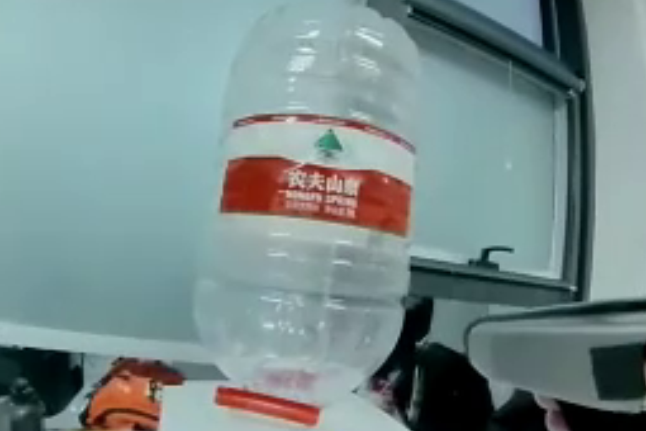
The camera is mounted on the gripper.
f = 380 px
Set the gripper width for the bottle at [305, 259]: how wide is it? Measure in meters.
0.180 m

